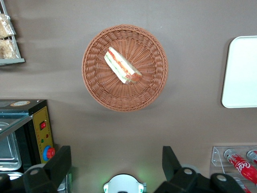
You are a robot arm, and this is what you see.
gripper to the basket at pixel x=96, y=86: go left or go right? Tell me briefly.

The basket at pixel x=96, y=86 lies to the gripper's left.

how far the sandwich at pixel x=121, y=66 from gripper fingers
Answer in a sentence.

The distance from the fingertips to the sandwich at pixel x=121, y=66 is 13.8 inches.

camera image wise should i go up or down to be aiming at the basket at pixel x=96, y=86
Answer in a sentence.

To line up on the basket at pixel x=96, y=86, the camera view shows the gripper should go up.

Looking down the gripper's axis, how far ahead of the tips is the basket at pixel x=96, y=86? Answer in a sentence.

The along-axis distance from the fingertips to the basket at pixel x=96, y=86 works out to 16.7 inches.

